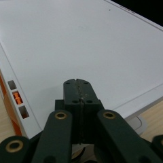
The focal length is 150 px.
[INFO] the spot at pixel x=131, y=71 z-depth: 15.0 cm.
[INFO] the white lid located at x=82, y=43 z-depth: 17.2 cm.
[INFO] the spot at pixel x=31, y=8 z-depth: 21.5 cm.
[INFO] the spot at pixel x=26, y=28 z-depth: 17.2 cm.
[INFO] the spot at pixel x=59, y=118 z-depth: 6.7 cm.
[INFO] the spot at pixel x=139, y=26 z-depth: 23.0 cm.
